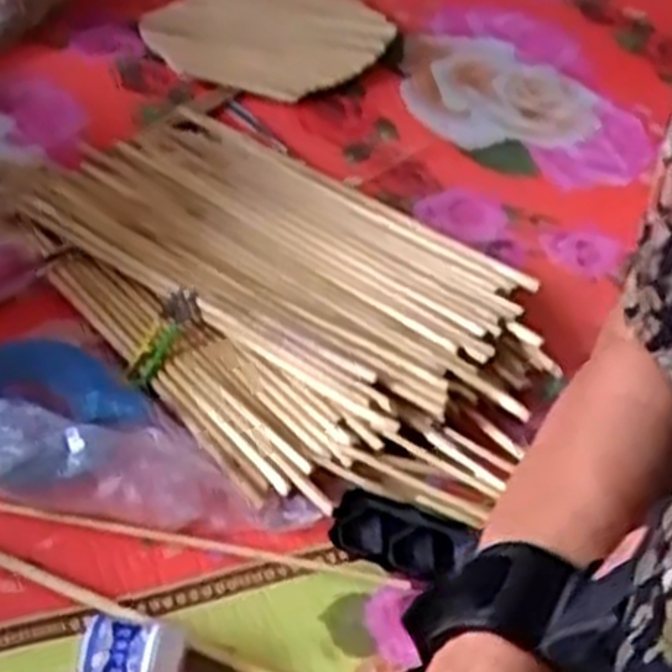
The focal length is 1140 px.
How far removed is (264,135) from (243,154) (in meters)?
0.081

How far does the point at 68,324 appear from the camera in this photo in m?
1.006

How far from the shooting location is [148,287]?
1.029 m

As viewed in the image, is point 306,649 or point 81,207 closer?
point 306,649

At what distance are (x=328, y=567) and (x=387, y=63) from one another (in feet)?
2.691

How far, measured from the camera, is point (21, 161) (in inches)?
48.55

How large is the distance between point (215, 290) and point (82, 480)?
246mm

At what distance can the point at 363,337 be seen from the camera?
40.12 inches

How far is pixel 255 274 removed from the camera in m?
1.081

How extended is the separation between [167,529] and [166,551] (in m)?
0.018

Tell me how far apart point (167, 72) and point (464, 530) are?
0.784m

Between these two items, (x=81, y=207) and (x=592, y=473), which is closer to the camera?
(x=592, y=473)

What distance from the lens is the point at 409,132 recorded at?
132.1 cm

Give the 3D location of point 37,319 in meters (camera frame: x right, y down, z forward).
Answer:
(-0.268, -0.015, 1.018)

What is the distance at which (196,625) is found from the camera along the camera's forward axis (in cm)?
82.0

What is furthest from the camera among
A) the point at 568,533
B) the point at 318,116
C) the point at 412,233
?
the point at 318,116

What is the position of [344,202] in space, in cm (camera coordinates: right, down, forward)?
(0.9, -14.3, 122.3)

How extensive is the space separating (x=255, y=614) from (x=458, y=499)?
18.9cm

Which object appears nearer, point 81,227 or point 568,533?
point 568,533

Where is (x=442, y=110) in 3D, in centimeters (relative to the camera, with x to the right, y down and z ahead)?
(13.4, -28.3, 143.4)

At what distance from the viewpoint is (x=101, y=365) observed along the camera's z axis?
3.192 feet

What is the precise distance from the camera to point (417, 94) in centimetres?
144.5

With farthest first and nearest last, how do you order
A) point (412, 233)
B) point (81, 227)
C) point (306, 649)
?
point (412, 233) → point (81, 227) → point (306, 649)
